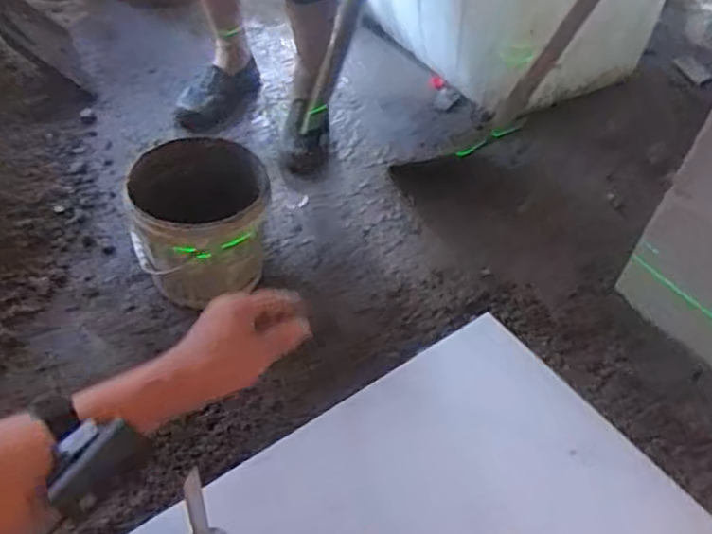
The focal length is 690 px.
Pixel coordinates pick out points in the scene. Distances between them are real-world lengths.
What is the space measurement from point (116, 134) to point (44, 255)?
339mm

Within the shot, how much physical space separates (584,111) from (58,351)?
1.220m

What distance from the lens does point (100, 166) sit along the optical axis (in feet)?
4.364

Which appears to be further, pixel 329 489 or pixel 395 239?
pixel 395 239

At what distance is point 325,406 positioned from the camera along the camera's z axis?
1.004m

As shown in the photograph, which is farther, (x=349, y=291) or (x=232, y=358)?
(x=349, y=291)

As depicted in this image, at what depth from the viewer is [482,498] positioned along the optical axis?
3.050 ft

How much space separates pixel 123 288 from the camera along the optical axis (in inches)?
45.37

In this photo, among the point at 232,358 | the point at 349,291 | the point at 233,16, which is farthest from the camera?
the point at 233,16

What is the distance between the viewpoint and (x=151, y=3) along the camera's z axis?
5.515 ft

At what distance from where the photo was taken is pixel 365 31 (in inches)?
65.43

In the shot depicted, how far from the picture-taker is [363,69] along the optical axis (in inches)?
62.98

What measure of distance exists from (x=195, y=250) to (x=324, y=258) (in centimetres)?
29.8

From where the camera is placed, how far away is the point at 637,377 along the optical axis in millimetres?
1119

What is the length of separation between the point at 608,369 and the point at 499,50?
0.758m

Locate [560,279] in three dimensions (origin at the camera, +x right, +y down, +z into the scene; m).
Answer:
(0.371, 0.023, 1.254)

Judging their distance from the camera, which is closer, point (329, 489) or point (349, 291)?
point (329, 489)

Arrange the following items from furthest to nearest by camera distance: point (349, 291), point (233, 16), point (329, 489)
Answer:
point (233, 16)
point (349, 291)
point (329, 489)

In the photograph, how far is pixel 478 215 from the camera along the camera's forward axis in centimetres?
134.2

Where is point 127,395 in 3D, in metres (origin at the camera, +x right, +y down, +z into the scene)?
(-0.170, 0.096, 0.517)

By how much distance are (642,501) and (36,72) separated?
134.6 centimetres

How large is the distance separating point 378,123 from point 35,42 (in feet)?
2.420

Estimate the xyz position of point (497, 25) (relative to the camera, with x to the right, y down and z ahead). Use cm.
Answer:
(30.5, -52.2, 149.5)
